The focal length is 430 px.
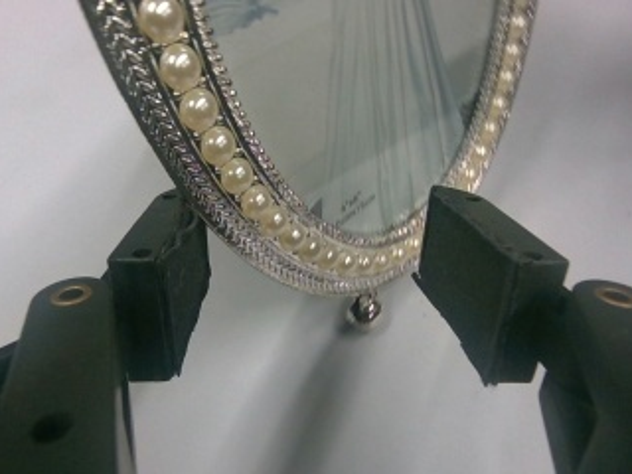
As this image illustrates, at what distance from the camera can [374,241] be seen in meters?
0.12

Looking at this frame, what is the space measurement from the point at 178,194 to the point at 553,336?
81 millimetres

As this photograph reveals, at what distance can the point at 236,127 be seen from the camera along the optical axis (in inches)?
3.03

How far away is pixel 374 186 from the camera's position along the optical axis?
113mm

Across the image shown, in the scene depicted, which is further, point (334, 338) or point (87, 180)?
point (87, 180)

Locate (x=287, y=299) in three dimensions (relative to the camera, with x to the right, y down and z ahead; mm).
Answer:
(-10, 22, 149)

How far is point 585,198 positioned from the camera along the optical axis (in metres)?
0.18

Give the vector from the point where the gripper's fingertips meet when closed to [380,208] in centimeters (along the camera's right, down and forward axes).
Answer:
(1.9, -0.3, 0.9)

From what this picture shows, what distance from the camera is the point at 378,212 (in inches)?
4.58

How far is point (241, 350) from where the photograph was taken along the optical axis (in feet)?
0.45

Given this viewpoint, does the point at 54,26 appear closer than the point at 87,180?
No

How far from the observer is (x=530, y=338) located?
81 mm

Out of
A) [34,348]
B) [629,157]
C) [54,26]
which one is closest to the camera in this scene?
[34,348]

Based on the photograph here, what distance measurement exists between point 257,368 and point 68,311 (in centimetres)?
7.9

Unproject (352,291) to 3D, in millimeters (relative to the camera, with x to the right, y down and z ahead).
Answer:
(10, 15, 117)

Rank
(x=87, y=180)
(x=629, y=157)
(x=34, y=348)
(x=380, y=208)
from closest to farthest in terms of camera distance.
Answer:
1. (x=34, y=348)
2. (x=380, y=208)
3. (x=87, y=180)
4. (x=629, y=157)

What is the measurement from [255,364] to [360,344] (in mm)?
35

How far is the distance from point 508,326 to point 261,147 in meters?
0.06

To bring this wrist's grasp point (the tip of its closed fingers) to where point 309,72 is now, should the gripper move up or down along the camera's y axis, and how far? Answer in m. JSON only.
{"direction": "up", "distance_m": 0.030}

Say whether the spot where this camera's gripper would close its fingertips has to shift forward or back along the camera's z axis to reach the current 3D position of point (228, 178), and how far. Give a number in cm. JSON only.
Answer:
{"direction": "back", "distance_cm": 2.9}

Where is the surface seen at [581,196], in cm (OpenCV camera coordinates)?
(10.7, -1.6, 18.0)

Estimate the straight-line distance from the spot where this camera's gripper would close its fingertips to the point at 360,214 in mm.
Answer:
14

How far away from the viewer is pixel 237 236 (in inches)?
3.37

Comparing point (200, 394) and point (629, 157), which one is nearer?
point (200, 394)

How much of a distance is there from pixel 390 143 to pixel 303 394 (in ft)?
0.26

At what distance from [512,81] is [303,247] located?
3.95 inches

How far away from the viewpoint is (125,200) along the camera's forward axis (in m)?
0.17
